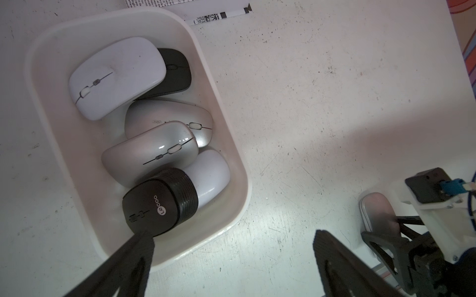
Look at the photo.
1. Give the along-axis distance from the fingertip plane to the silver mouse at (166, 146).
11.8 cm
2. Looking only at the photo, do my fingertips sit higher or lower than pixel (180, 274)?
higher
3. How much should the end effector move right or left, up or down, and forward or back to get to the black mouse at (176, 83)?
8.4 cm to the left; 5.8 cm up; 17.4 cm forward
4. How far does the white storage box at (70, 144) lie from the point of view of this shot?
17.3 cm
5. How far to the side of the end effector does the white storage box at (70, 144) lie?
17.6 cm to the left
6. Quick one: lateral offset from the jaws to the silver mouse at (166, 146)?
8.9 cm to the left
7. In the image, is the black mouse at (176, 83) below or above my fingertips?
above
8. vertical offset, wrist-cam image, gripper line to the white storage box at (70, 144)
1.1 cm up
